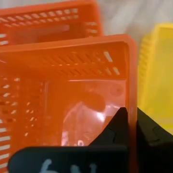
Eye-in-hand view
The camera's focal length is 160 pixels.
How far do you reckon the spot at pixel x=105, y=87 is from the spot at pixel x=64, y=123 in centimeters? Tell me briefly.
Straight line: 5.6 cm.
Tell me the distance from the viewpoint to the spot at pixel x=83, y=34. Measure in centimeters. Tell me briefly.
Looks like 18.9 cm.
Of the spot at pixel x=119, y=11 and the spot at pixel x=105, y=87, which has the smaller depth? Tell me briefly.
The spot at pixel x=105, y=87 is the nearer one.
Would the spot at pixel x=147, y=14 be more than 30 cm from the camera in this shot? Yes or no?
No.
